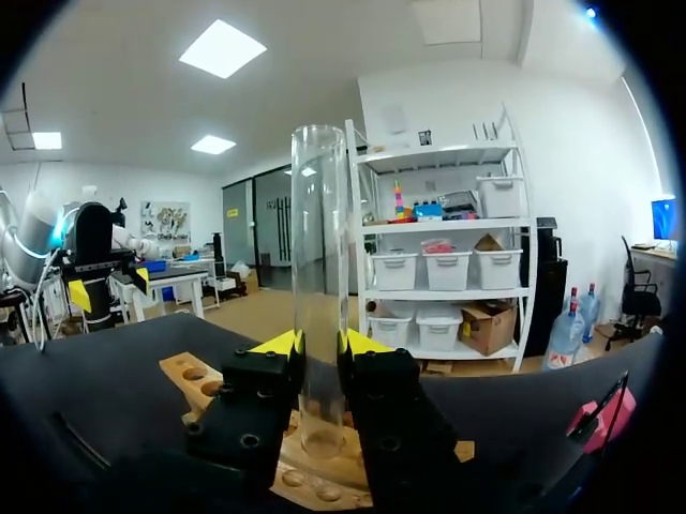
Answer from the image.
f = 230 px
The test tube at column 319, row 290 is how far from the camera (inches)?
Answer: The camera is 3.8 inches from the test tube at column 319, row 290.
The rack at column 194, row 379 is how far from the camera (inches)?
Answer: The camera is 5.3 inches from the rack at column 194, row 379.
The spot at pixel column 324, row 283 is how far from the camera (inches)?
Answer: The camera is 3.8 inches from the spot at pixel column 324, row 283.
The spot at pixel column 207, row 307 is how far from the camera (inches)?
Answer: The camera is 114.7 inches from the spot at pixel column 207, row 307.
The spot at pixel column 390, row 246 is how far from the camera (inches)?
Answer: The camera is 71.0 inches from the spot at pixel column 390, row 246.
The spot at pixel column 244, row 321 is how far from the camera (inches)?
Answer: The camera is 98.9 inches from the spot at pixel column 244, row 321.
